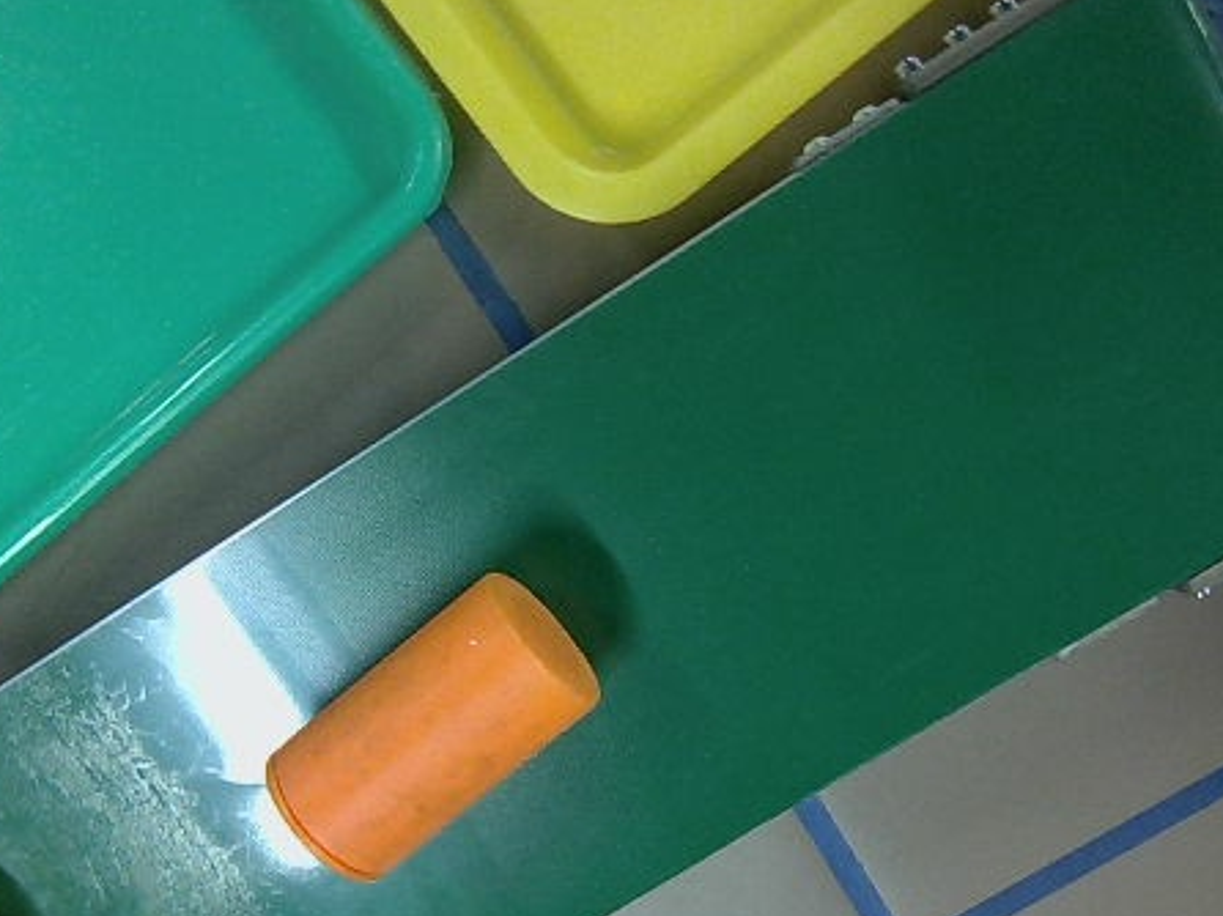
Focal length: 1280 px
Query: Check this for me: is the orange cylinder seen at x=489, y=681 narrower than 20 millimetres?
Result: no
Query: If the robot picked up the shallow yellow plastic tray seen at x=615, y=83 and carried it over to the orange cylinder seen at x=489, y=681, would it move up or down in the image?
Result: down
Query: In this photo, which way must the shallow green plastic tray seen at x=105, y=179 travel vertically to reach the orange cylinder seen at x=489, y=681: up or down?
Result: down
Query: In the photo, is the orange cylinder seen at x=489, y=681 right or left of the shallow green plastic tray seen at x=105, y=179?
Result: right
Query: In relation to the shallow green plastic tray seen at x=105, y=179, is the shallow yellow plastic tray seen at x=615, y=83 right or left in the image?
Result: right
